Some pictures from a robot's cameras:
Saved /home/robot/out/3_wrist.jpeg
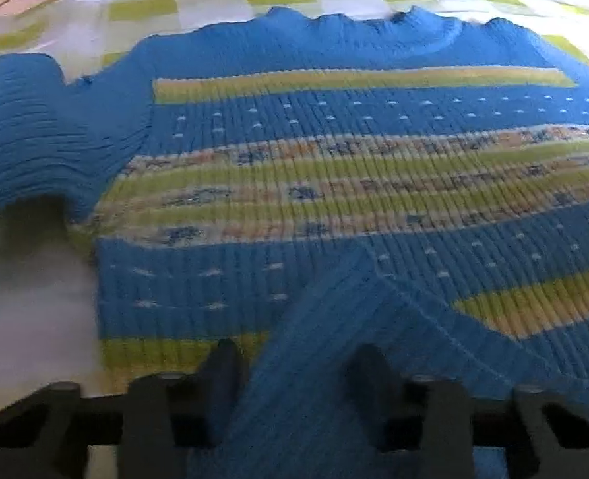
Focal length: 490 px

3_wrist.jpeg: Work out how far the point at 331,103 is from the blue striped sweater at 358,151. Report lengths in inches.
1.6
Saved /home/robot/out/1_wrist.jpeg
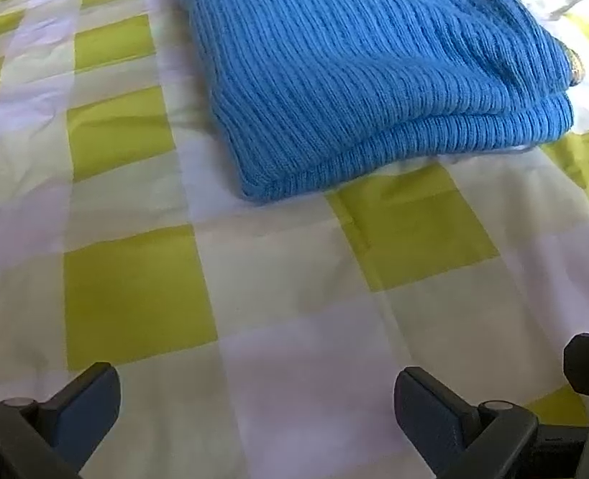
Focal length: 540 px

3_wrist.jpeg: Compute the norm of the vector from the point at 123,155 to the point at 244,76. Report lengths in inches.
3.8
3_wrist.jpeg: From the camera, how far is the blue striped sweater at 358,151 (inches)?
9.4
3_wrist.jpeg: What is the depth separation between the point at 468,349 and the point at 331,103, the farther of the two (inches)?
4.0
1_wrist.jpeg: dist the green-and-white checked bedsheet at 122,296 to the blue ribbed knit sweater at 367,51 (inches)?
5.9
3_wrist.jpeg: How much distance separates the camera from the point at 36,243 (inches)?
7.6
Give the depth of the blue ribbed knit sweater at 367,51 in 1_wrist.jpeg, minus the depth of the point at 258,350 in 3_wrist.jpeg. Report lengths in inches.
2.6
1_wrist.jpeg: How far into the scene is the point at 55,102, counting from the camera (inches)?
11.9
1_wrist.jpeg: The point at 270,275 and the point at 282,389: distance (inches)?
1.9
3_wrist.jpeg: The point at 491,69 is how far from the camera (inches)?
12.0
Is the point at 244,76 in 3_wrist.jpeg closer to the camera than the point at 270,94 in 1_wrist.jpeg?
No
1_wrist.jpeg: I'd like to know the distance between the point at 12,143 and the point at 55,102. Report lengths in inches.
1.6
